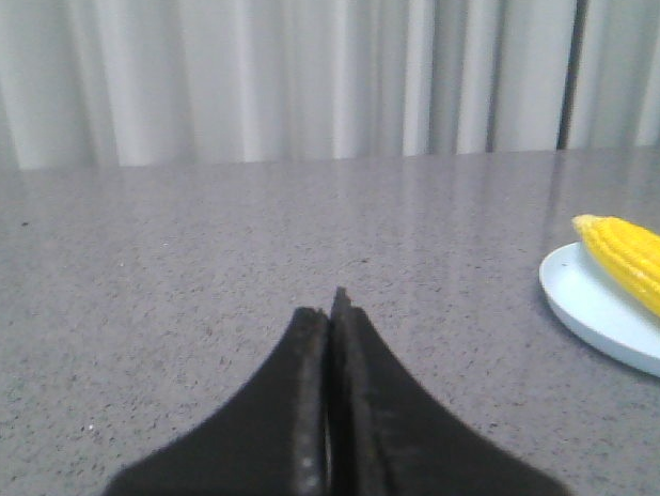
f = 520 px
Can you tell me whether pixel column 5, row 383 or pixel column 525, row 42 is closer to the camera? Answer in a sentence.
Of pixel column 525, row 42 and pixel column 5, row 383, the one nearer the lens is pixel column 5, row 383.
Is pixel column 649, row 299 less than 15 cm away from where the picture was taken?
No
How far does the camera sit from pixel column 34, row 111 (cm)? Answer in a sentence.
Pixel column 34, row 111 appears at a camera distance of 71.3 cm.
How do pixel column 297, row 283 and pixel column 601, row 53 compare, which is closer to the camera? Answer in a sentence.
Depth-wise, of pixel column 297, row 283 and pixel column 601, row 53, the nearer is pixel column 297, row 283.
Please estimate how far pixel column 34, row 111 lies from pixel column 601, row 53. Report lengths in cm. Answer in a sentence.
Between pixel column 34, row 111 and pixel column 601, row 53, the distance is 80.9 cm.
Find the depth of pixel column 334, row 484. Report lengths in cm. Answer in a sentence.
Looking through the camera, pixel column 334, row 484 is about 9.5 cm away.
Find the real distance, not the image one, between pixel column 334, row 484 and pixel column 5, row 383. Report lengths in cm. Answer in a sentence.
The estimated distance from pixel column 5, row 383 to pixel column 334, row 484 is 30.5 cm.
